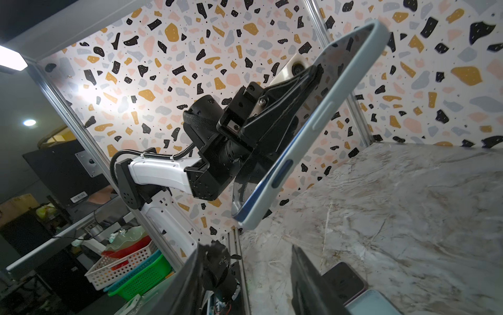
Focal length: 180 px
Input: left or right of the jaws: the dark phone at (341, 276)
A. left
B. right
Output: B.
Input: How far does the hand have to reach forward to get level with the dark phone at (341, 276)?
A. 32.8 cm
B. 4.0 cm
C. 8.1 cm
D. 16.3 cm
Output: D.
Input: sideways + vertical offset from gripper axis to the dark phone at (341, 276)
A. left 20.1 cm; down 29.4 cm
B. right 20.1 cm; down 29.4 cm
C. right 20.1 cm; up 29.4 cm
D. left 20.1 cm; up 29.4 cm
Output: B.
